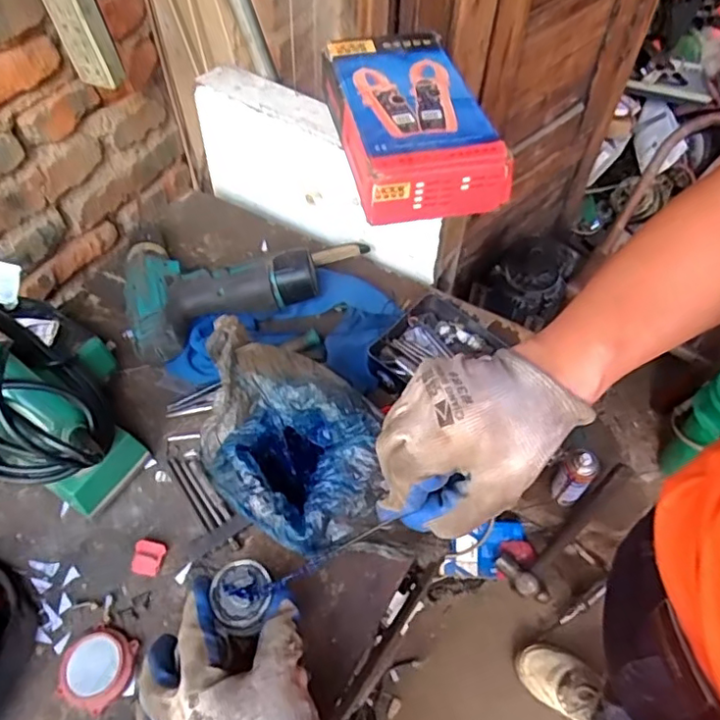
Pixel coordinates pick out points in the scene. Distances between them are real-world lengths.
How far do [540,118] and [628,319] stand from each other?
0.875 meters

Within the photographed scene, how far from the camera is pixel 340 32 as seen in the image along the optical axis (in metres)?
0.891

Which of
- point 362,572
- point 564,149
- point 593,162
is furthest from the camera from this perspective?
point 593,162

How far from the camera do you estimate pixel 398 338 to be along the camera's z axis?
2.002ft

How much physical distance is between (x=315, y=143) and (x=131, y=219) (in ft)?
1.327

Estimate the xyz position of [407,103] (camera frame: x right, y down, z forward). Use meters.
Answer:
(0.048, -0.258, 0.599)

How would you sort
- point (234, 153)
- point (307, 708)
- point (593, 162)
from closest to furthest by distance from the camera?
point (307, 708)
point (234, 153)
point (593, 162)

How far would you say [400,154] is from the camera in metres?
0.556

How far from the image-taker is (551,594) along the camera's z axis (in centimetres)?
134.3

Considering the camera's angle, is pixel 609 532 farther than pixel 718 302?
Yes

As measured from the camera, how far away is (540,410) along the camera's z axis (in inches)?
13.47

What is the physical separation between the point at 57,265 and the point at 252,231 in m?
0.315

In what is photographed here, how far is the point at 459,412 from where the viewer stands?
0.321 meters

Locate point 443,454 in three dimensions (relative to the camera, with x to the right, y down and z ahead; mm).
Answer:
(45, 51, 323)

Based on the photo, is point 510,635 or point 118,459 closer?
point 118,459

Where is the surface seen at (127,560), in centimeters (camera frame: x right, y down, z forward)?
(-20.0, 17.2, 51.3)

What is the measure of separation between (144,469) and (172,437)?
40mm

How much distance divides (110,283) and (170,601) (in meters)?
0.382

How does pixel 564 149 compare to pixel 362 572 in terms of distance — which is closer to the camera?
pixel 362 572

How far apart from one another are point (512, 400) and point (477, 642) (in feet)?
3.742

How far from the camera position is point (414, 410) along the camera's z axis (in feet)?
1.137

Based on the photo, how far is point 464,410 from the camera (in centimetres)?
32.1

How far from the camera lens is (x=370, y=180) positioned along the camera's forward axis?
1.777 ft
